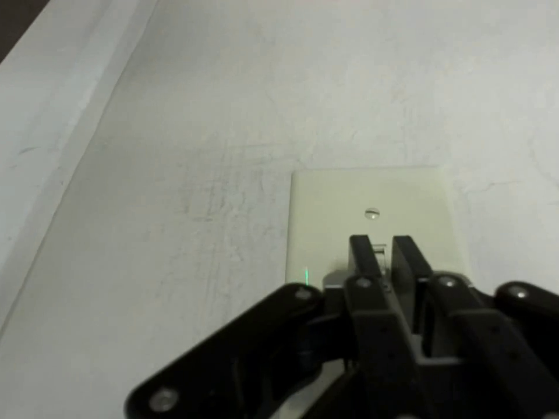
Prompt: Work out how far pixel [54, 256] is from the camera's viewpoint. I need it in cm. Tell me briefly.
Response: Roughly 21.1 centimetres.

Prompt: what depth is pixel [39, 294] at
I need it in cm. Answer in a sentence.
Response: The camera is 19.9 centimetres from pixel [39, 294].

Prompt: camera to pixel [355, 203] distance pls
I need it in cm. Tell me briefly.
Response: Maybe 21.0 centimetres.

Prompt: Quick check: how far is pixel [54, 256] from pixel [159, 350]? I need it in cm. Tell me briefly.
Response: Roughly 7.6 centimetres.

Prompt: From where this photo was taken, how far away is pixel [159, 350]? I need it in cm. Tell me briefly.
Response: Close to 17.7 centimetres.

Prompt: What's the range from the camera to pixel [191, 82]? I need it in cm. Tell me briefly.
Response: 28.7 centimetres from the camera.

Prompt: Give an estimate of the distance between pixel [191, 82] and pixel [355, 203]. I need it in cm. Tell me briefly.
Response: About 14.7 centimetres.

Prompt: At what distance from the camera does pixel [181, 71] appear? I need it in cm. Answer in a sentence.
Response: The depth is 29.6 centimetres.

